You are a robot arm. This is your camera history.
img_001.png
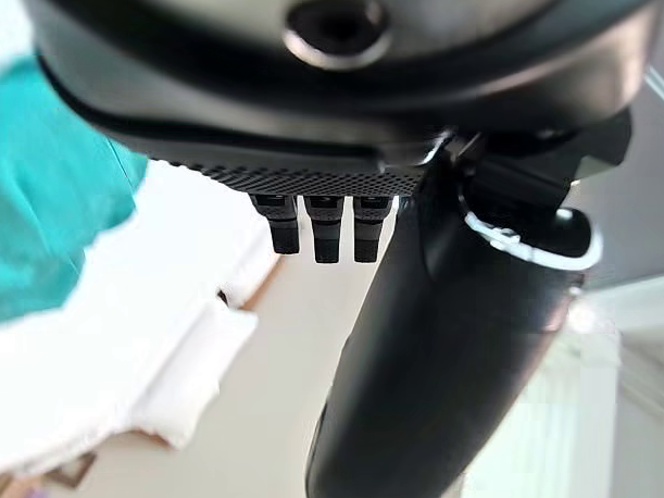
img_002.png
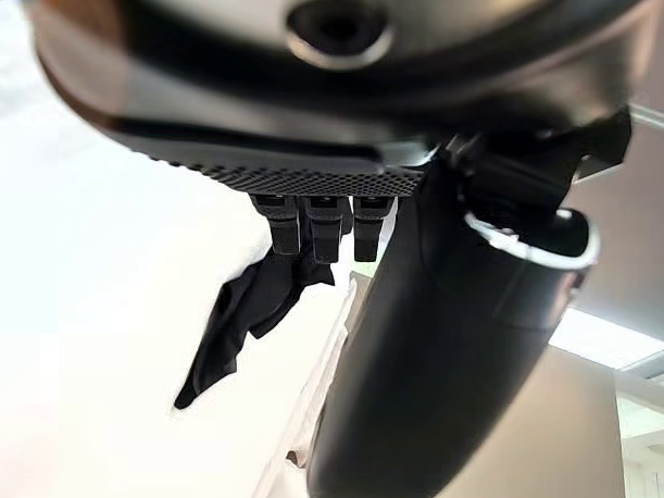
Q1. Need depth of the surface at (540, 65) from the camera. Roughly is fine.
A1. 43mm

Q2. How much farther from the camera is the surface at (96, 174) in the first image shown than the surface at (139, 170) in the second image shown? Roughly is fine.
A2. 40mm

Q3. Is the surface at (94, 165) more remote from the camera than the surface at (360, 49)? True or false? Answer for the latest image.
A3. True

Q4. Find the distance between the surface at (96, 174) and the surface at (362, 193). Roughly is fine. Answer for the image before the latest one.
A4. 292mm

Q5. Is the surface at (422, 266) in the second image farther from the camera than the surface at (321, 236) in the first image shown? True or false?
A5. False

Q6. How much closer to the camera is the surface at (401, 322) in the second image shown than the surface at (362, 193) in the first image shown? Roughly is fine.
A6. 34mm

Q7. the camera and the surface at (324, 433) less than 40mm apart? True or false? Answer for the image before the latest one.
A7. False

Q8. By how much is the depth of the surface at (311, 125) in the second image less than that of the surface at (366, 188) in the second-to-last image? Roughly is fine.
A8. 35mm

